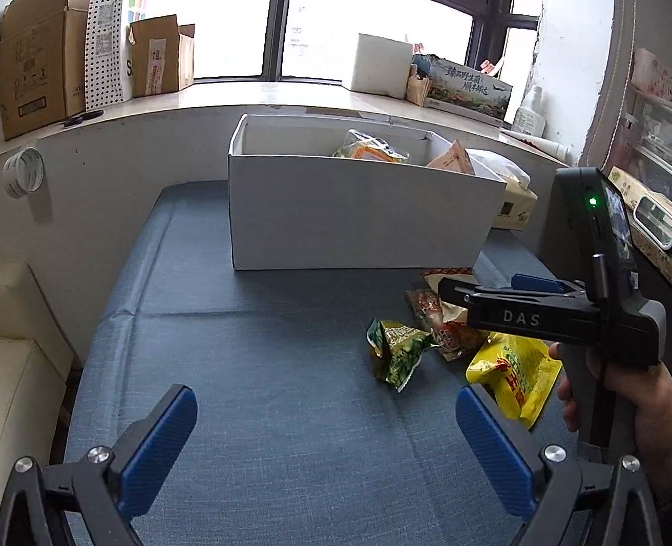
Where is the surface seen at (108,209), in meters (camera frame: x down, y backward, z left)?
(-0.123, -0.449, 0.405)

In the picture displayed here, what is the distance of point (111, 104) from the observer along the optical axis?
0.521 meters

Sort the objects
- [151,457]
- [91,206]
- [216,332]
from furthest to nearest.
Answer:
[91,206] > [216,332] > [151,457]

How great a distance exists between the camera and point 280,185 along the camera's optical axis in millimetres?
259

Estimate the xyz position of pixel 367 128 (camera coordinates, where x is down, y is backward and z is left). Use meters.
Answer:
(-0.216, -0.434, -0.047)

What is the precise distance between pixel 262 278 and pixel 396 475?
21.3cm

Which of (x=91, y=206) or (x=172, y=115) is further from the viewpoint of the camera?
(x=91, y=206)

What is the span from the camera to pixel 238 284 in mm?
292

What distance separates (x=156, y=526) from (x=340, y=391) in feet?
0.527

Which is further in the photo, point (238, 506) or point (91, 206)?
point (91, 206)

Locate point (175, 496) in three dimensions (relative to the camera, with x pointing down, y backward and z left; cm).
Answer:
(13.2, -13.5, 9.6)

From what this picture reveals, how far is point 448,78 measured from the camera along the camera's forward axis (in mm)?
709

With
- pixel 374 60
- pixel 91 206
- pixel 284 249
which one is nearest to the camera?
pixel 284 249

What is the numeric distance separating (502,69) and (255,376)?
1.239 metres

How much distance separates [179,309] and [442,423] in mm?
239

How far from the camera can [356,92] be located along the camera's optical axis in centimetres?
76.1

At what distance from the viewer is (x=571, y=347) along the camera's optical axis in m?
0.161

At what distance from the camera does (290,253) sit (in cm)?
30.7

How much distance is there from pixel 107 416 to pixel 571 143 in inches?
39.77

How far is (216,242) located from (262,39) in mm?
830

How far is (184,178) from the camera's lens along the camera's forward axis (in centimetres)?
46.4

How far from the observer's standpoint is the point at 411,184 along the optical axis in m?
0.281

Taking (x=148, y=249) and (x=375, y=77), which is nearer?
(x=148, y=249)
